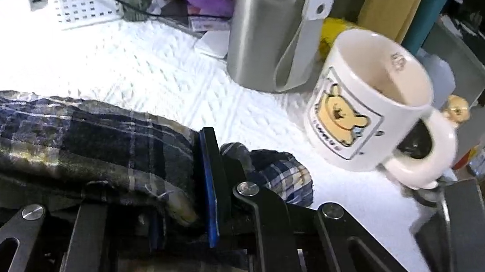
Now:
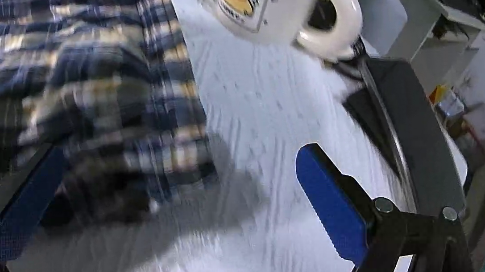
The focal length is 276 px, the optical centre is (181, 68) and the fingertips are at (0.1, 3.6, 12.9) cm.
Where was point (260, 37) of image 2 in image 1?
[350, 164]
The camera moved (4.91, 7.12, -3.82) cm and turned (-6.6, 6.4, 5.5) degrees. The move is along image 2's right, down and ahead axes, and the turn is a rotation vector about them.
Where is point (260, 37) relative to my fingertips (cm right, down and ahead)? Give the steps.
Match in image 1: (350, 164)
Lens distortion: too large to triangulate
Estimated depth: about 24.1 cm
Right of the camera: about 7.1 cm
Down from the camera: about -2.8 cm
Offset = (right, down, depth) - fingertips = (7.1, -2.8, 24.1) - (0.1, 3.6, 12.9) = (7.0, -6.4, 11.2) cm
Between the fingers? no
